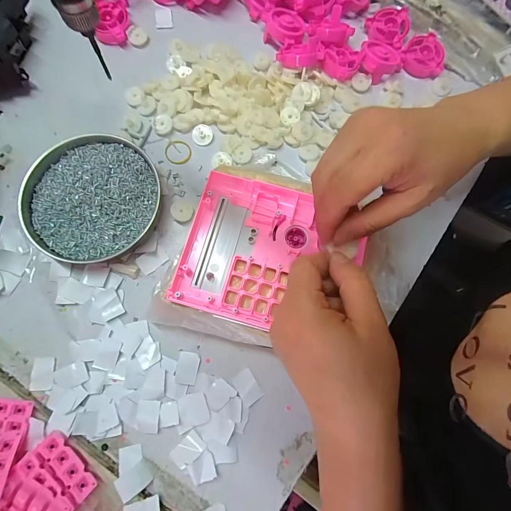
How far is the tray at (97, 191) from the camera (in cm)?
31.5
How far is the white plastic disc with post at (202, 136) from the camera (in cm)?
34.3
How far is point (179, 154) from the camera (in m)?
0.34
